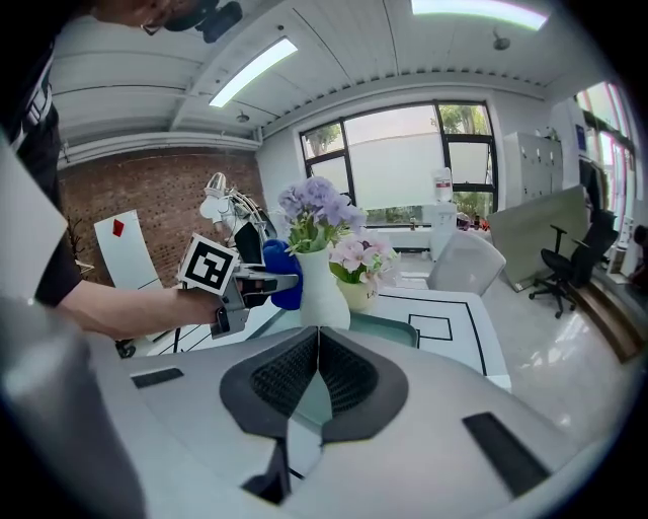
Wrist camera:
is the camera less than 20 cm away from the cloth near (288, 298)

no

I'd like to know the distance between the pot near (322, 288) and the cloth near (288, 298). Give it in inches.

3.3

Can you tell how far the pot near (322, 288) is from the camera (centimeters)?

26.6

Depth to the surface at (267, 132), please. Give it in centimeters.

267.8

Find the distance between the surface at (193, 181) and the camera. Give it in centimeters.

209.0

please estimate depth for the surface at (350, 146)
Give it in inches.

98.2

